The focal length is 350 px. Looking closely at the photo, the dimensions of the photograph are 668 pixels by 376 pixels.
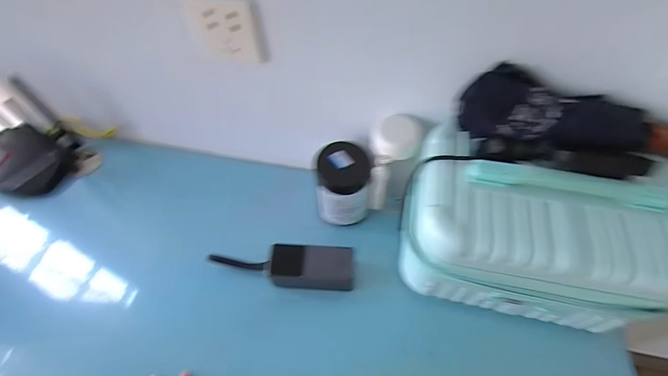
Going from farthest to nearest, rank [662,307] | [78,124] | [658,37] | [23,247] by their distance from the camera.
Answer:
[23,247], [78,124], [658,37], [662,307]

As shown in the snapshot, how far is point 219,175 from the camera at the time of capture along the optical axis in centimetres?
99.8

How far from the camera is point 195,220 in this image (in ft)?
3.43

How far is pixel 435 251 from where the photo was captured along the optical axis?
404 millimetres

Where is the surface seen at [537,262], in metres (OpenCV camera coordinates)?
(0.218, 0.080, 0.370)

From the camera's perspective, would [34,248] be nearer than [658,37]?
No

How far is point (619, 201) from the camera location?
1.253 feet

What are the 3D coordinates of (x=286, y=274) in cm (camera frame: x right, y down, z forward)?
(-7.0, 12.7, 52.1)

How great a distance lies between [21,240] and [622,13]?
4.986ft

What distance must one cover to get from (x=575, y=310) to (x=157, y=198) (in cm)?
89.5

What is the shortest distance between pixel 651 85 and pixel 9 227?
1495mm

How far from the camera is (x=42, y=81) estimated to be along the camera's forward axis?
599mm

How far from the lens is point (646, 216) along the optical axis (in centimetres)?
37.9

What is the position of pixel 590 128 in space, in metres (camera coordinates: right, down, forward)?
(0.297, -0.068, 0.398)

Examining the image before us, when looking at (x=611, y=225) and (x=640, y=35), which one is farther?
(x=640, y=35)

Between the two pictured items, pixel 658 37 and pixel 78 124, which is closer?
pixel 658 37

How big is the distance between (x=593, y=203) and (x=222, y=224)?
0.97m

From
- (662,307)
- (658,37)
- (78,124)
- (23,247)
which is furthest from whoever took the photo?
(23,247)

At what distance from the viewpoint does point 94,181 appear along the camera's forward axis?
72.3 centimetres

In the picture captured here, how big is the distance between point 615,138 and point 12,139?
0.96m

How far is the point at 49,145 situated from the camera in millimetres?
646

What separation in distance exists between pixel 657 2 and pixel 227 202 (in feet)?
3.37

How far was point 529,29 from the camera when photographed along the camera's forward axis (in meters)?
0.61
